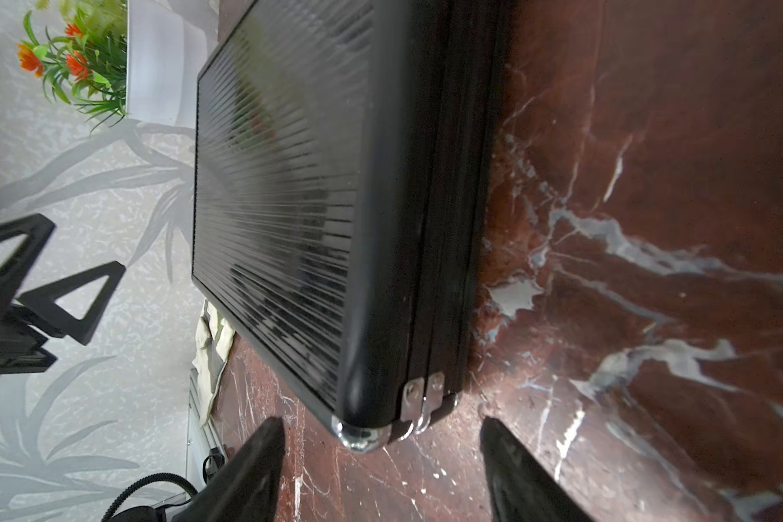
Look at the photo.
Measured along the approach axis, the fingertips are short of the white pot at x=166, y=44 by 319 millimetres.
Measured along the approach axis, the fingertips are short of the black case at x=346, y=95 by 55 millimetres.
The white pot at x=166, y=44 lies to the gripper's left.
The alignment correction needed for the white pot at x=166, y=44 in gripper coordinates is 234 millimetres to the left and 144 millimetres up.
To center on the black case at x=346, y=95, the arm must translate left.
